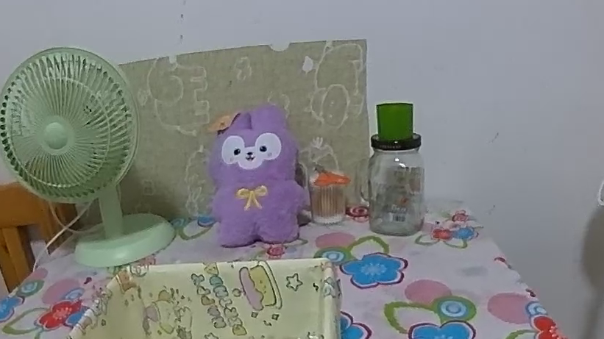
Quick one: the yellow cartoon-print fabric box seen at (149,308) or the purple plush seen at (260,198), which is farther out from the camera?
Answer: The purple plush.
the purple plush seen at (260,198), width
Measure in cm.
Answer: 12.3 cm.
